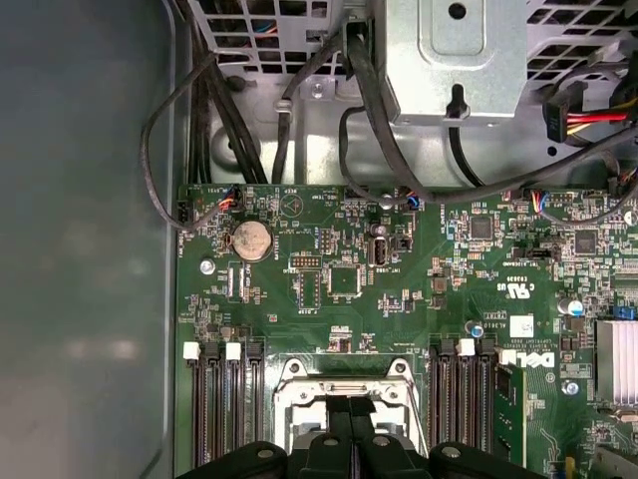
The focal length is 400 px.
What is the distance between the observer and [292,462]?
0.10 meters

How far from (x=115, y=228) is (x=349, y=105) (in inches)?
5.67

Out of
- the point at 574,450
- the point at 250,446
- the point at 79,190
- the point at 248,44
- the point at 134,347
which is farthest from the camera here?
the point at 574,450

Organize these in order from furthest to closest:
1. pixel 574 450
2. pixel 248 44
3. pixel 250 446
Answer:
pixel 574 450, pixel 248 44, pixel 250 446

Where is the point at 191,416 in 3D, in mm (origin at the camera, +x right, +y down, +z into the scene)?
(-66, 89, 203)

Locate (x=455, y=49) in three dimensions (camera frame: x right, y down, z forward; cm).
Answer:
(4.5, -6.5, 13.1)

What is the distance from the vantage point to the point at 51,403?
11.0 cm

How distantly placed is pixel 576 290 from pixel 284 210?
0.541 ft

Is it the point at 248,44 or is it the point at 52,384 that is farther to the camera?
the point at 248,44

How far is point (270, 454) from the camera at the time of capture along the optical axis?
3.86 inches

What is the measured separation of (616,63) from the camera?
19.6 centimetres

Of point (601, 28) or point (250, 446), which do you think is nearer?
point (250, 446)

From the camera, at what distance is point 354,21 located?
151 mm

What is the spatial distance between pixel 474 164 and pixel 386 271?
0.08 m

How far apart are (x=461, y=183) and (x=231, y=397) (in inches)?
6.81

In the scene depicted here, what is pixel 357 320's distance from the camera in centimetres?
20.9

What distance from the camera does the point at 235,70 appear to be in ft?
0.70

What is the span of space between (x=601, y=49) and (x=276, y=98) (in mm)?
166

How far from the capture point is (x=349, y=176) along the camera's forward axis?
0.22m

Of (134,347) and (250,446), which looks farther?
(134,347)

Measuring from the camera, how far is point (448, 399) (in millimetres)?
207

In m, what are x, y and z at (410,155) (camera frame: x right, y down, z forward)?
(0.053, -0.052, 0.227)

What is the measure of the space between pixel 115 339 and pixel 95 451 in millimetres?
38
